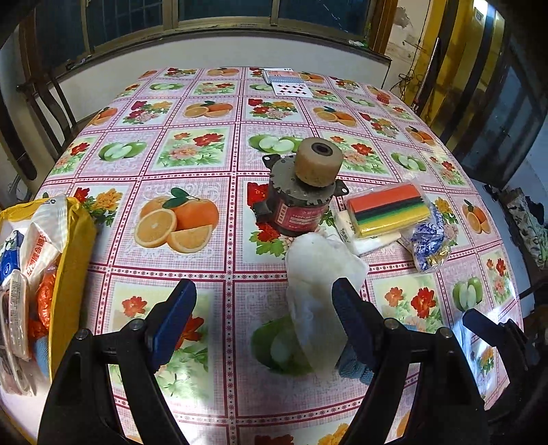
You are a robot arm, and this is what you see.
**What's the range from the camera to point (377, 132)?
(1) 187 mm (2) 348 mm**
2

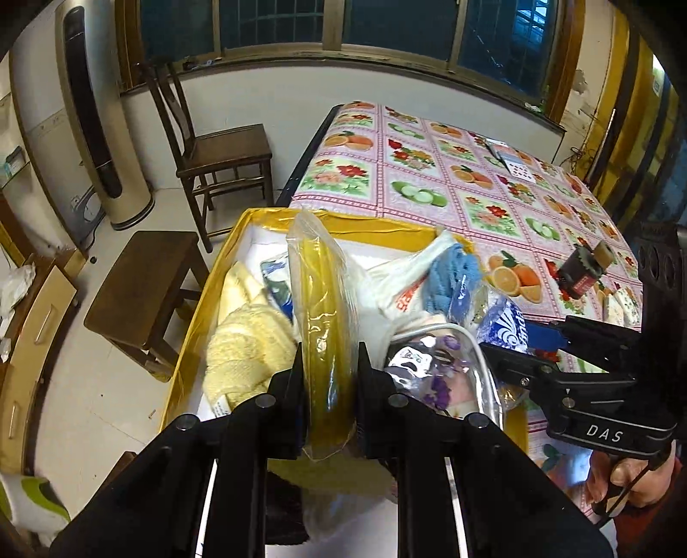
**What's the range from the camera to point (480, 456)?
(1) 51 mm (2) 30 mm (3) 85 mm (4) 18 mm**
1

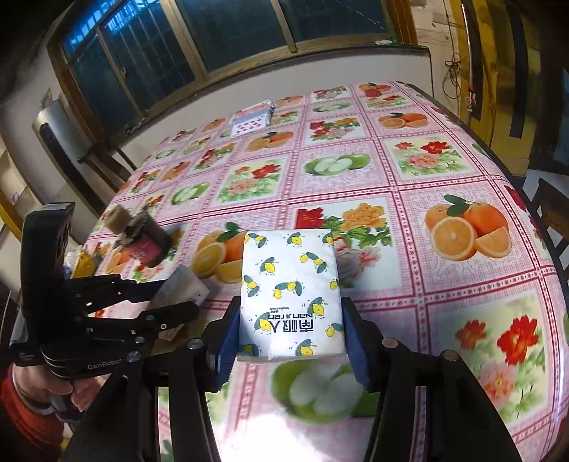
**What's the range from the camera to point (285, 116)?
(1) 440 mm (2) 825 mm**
1

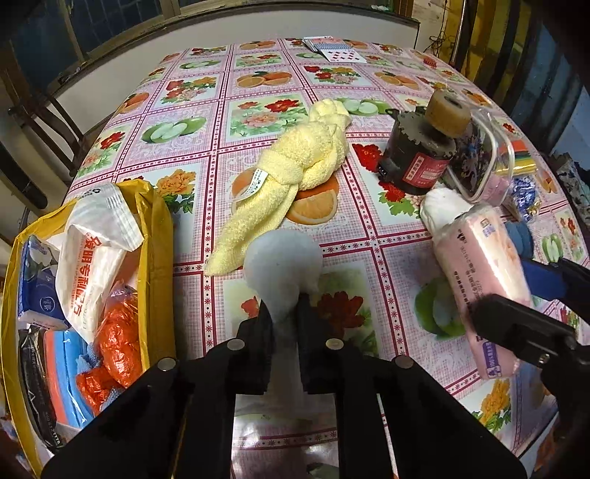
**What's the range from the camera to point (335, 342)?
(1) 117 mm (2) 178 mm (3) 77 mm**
3

